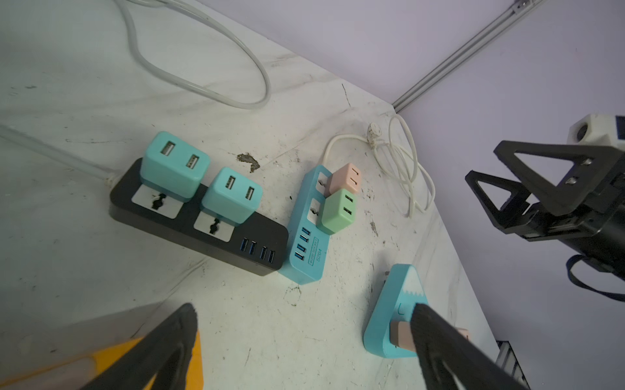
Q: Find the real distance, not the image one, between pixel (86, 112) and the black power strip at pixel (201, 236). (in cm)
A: 15.5 cm
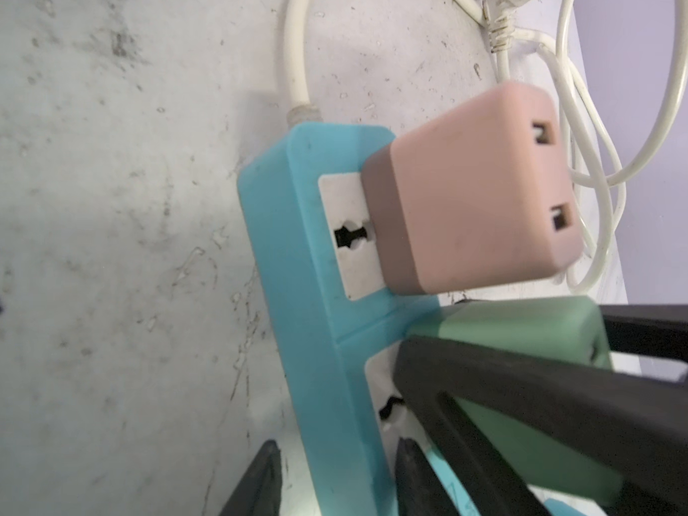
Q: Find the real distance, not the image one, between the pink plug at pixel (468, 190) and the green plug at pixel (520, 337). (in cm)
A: 3.6 cm
